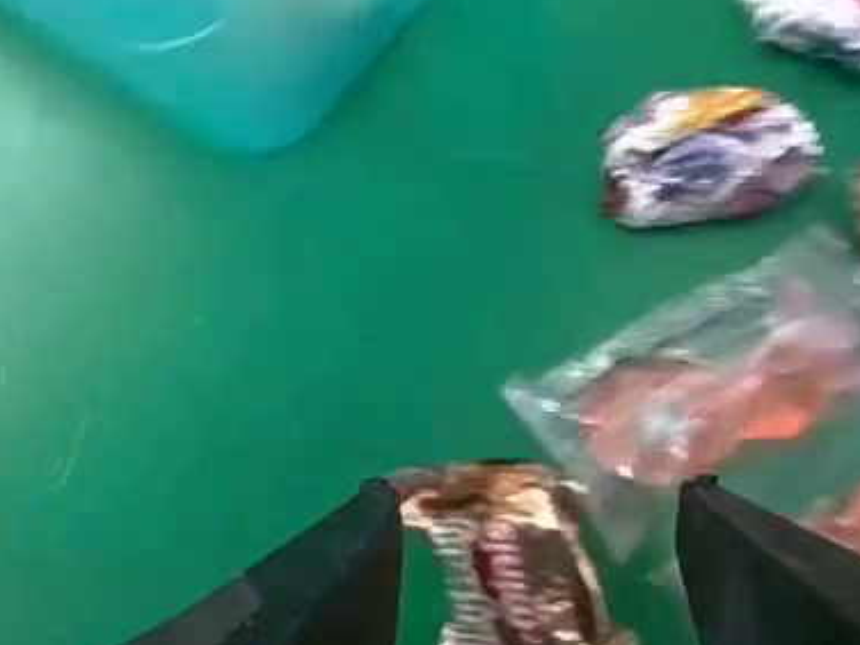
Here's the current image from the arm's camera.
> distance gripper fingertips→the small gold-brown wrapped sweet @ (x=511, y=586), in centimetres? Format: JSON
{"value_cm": 1.6}
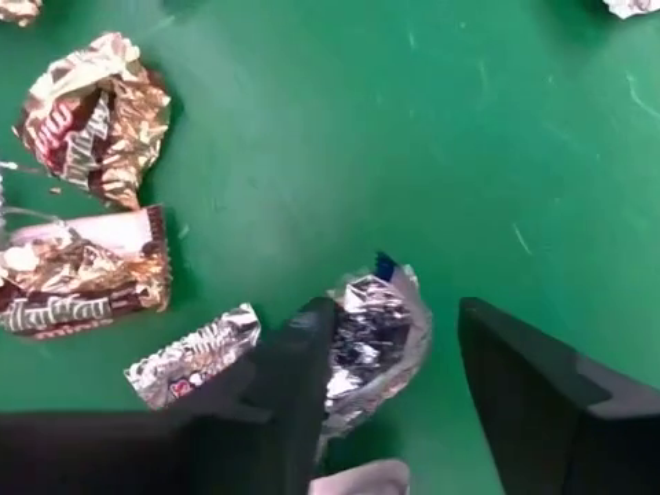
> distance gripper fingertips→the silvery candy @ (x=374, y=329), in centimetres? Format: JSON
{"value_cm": 1.0}
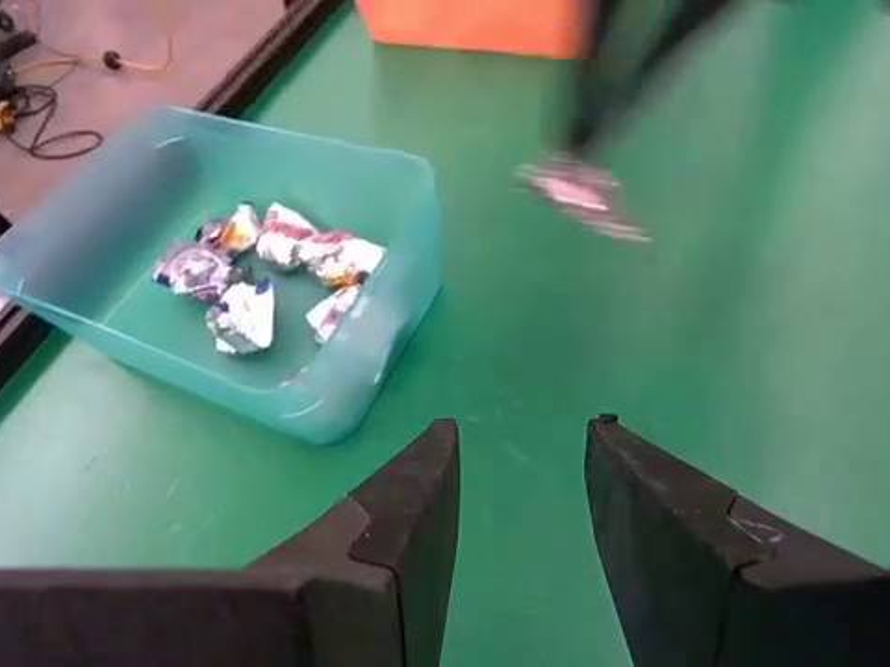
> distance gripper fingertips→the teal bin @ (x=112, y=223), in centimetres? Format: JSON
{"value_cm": 29.8}
